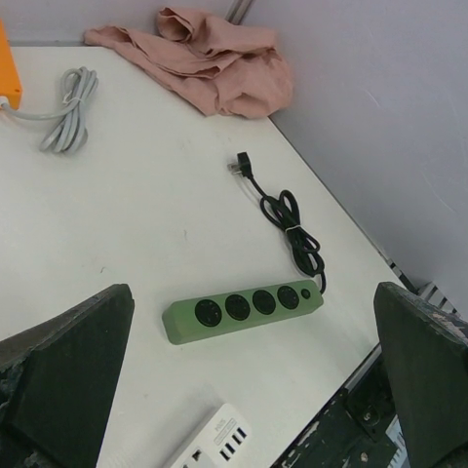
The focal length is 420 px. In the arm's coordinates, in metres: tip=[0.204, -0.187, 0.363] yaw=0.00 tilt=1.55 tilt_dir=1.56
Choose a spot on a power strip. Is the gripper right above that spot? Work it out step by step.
Power strip: at (215, 444)
Spot straight below the gripper: (73, 463)
Error right in the picture: about 0.133 m
Error up in the picture: about 0.025 m
Picture right, in the arm's axes = (cos(yaw), sin(yaw)) = (cos(0.00), sin(0.00)) = (1.000, 0.000)
Picture up, in the arm's axes = (-sin(yaw), cos(yaw)) = (0.000, 1.000)
Move = error right * picture right + error up * picture up = 0.133 * (1.000, 0.000) + 0.025 * (0.000, 1.000) = (0.133, 0.025) m
New position = tip + move = (0.204, -0.187) + (0.133, 0.025) = (0.337, -0.162) m
Distance to move = sqrt(0.133^2 + 0.025^2) = 0.135 m
Lined up (within 0.02 m)? 0.135 >= 0.02, so no
